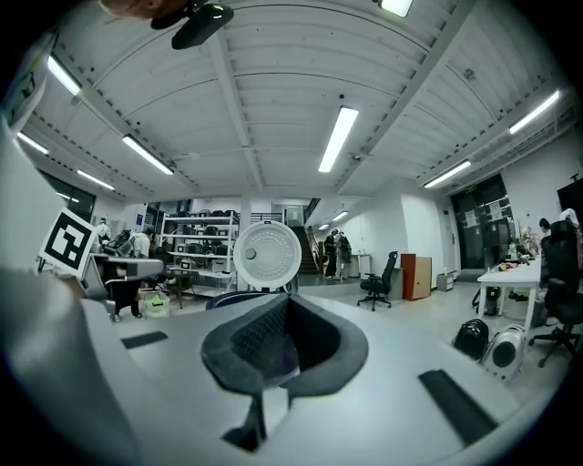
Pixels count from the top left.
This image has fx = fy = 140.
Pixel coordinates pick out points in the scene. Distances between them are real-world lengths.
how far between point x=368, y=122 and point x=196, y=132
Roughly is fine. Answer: 2.6m
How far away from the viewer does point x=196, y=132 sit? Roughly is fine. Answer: 1.6m
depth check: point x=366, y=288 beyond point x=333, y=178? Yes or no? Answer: No
